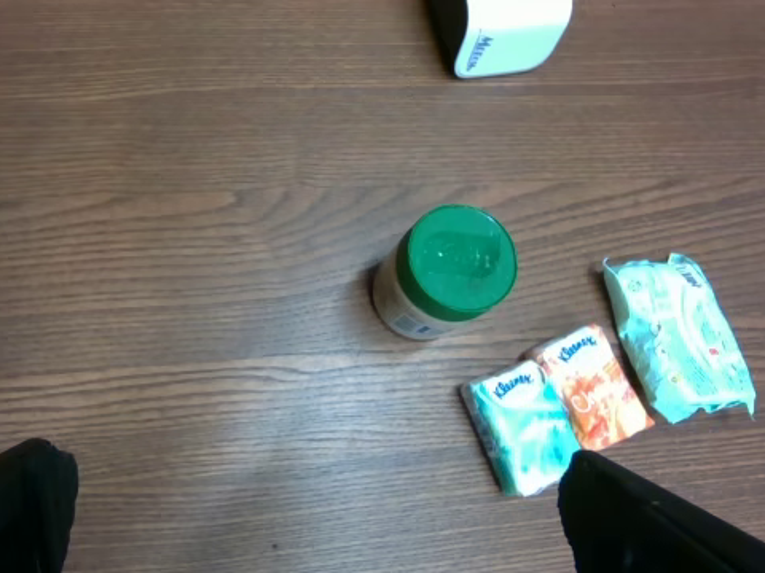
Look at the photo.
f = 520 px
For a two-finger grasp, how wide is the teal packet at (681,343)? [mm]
It measures about 76 mm.

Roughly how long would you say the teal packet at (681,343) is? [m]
My estimate is 0.109 m.

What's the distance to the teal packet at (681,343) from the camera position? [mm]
I'd estimate 358 mm.

